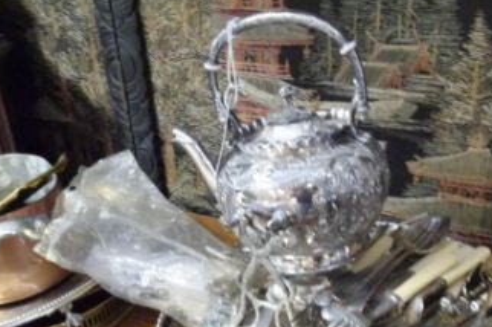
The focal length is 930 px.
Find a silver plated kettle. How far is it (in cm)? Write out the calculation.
Pixel: (295, 167)
Edge pixels: (255, 14), (323, 271)
Size in pixels = sqrt((323 - 255)**2 + (271 - 14)**2) = 266 px
True size ~ 24.9 cm
Distance from the camera = focal length * true size / size in pixels = 930 * 24.9 / 266 = 87.1 cm
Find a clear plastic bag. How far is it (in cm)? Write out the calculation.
Pixel: (145, 248)
Edge pixels: (64, 191), (240, 315)
Size in pixels = sqrt((240 - 64)**2 + (315 - 191)**2) = 215 px
True size ~ 23.6 cm
Distance from the camera = focal length * true size / size in pixels = 930 * 23.6 / 215 = 102.1 cm
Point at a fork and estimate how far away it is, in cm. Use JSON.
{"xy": [391, 300], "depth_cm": 91.6}
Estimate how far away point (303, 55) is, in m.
1.119
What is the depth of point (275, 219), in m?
0.850
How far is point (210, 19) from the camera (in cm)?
114.7
